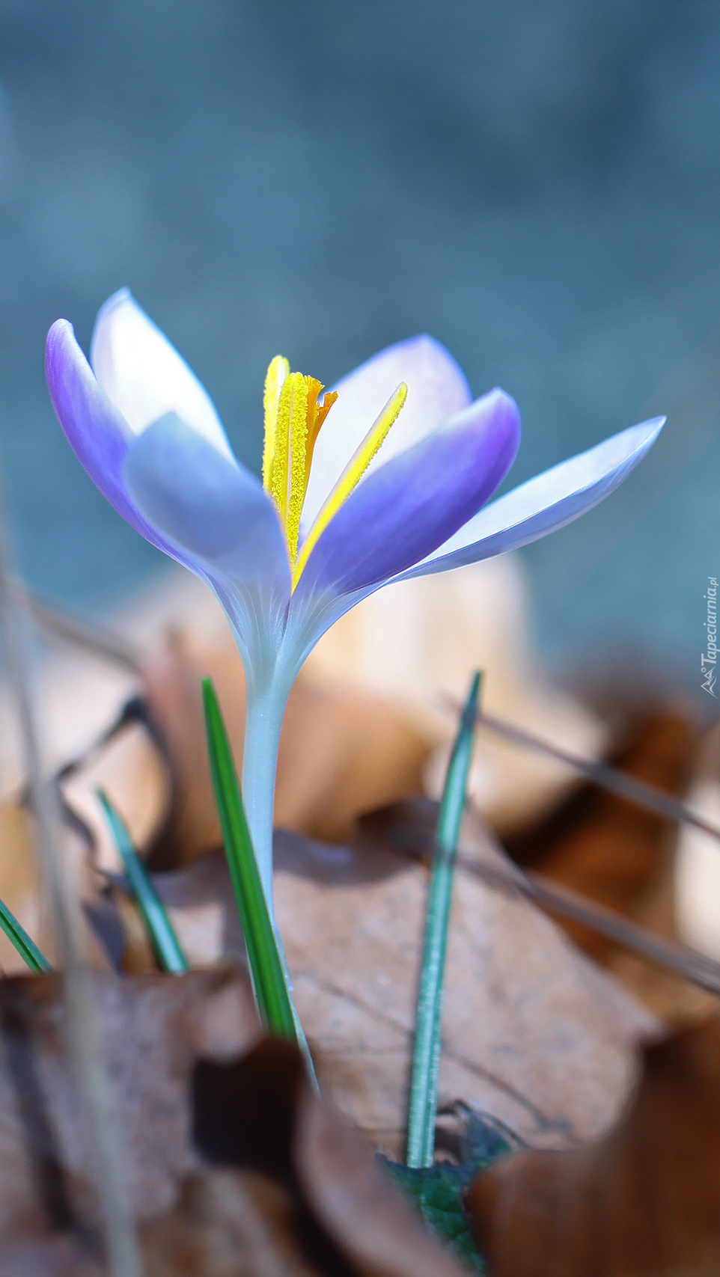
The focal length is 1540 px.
- Distance, the white petal at (544, 500) to the curled dry leaf at (369, 984)? Measure in millimeters.
- approximately 47 mm
